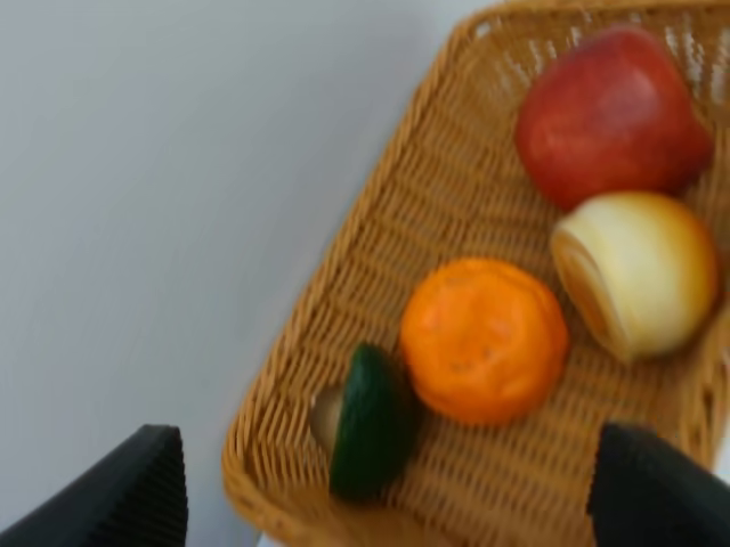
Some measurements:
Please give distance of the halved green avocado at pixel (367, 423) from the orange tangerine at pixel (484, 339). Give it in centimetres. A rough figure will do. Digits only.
6
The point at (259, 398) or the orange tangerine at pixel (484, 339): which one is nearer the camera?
orange tangerine at pixel (484, 339)
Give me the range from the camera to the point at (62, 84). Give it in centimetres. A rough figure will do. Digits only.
26
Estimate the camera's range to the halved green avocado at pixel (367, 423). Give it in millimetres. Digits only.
279
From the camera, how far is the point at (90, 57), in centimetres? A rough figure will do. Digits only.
26
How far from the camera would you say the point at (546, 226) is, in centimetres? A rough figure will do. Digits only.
35
